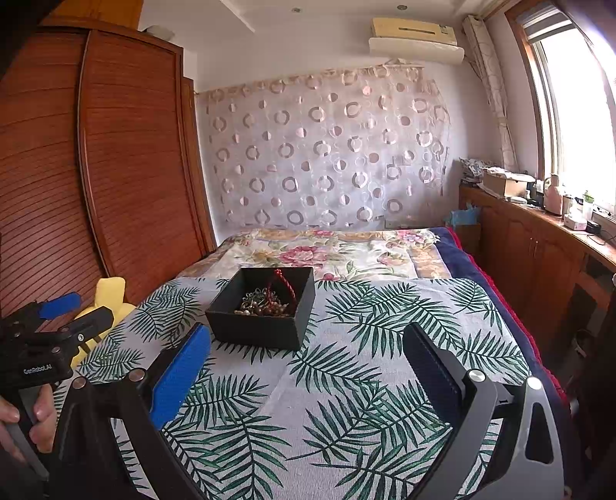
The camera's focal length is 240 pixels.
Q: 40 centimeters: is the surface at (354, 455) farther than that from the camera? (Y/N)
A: N
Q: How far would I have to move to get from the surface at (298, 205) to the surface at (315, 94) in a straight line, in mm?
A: Estimated: 1062 millimeters.
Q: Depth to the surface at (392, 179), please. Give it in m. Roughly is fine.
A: Around 1.91 meters.
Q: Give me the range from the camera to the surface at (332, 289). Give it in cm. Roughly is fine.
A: Roughly 41 centimeters from the viewpoint.
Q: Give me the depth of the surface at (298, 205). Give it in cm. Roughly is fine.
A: About 217 centimeters.
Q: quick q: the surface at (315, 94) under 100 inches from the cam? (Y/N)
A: Y
